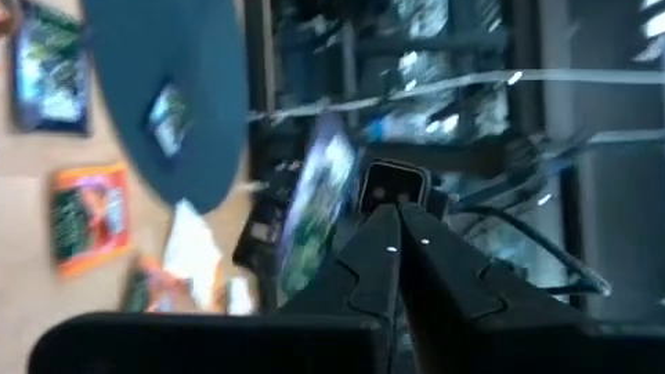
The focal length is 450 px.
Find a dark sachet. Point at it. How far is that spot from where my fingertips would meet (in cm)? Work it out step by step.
Where the fingertips would meet: pixel (382, 223), depth ≈ 11.0 cm
Dark sachet: pixel (53, 73), depth ≈ 26.6 cm
Forward = object depth − fingertip depth = 26.6 − 11.0 = 15.6 cm
Right of the fingertips ≈ -18.3 cm
Down from the fingertips ≈ -6.2 cm
Straight-line distance = √(forward² + right² + down²) = √(15.6² + (-18.3)² + (-6.2)²) = 24.8 cm
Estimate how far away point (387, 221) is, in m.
0.091
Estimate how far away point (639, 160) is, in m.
2.853
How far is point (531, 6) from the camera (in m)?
2.888
